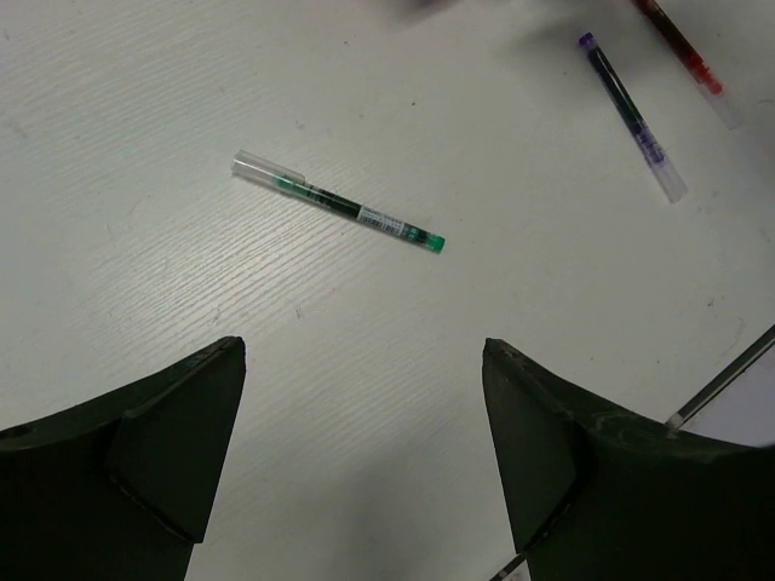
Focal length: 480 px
The distance from the fingertips to the purple-ended pen seen at <658, 160> is 321mm.
To bring the tool in line with the red pen seen at <711, 87>, nudge it right.
With the gripper as reference, the green marker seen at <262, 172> sits to the left.
Along where the gripper points, the separation between its tips and the green marker is 166mm.
